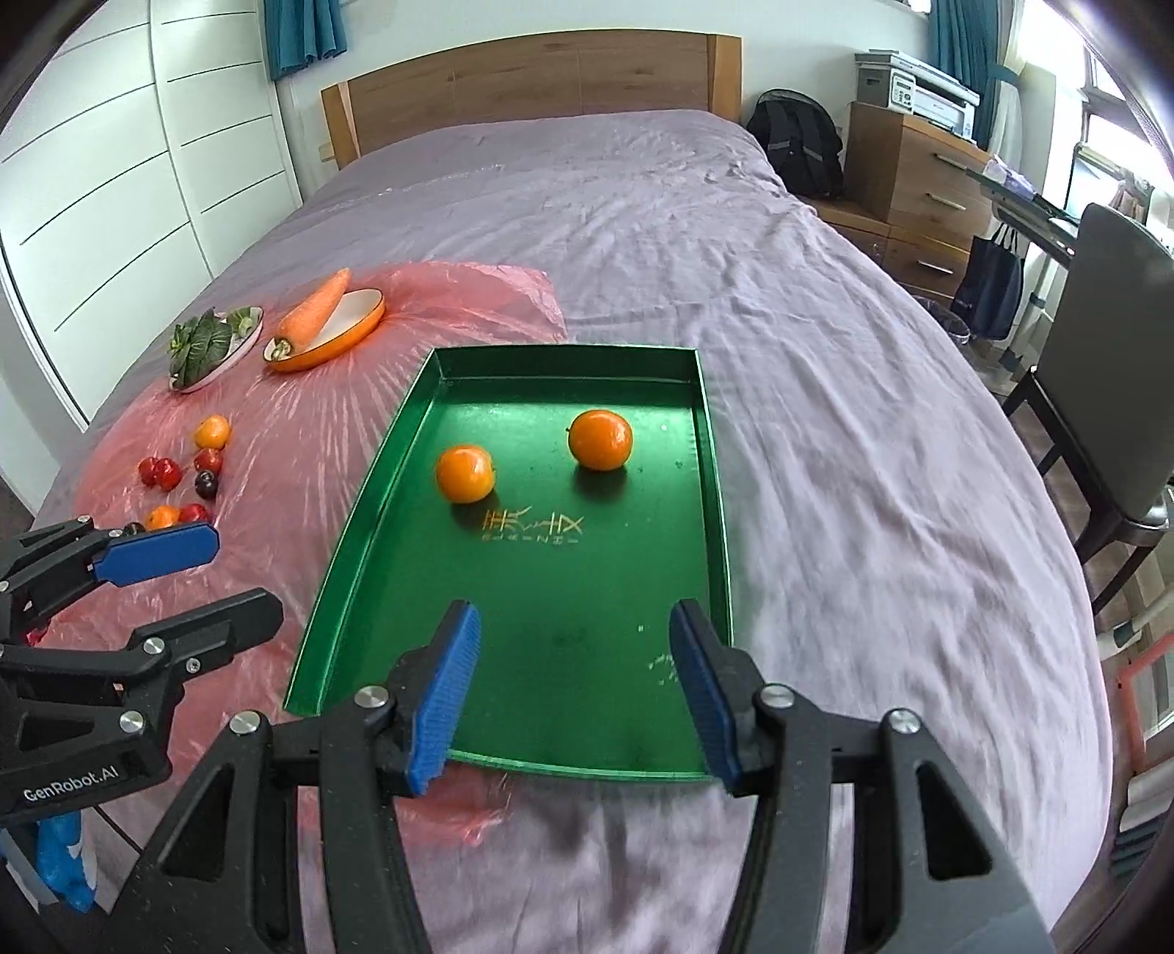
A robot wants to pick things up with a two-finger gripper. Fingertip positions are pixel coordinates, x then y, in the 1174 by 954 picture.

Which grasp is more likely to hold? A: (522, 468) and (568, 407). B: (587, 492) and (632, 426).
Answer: B

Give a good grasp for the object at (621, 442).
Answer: [[553, 441], [656, 465]]

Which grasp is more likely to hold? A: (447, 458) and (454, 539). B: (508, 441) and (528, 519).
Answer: A

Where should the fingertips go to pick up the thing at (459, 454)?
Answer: [[425, 502], [519, 481]]

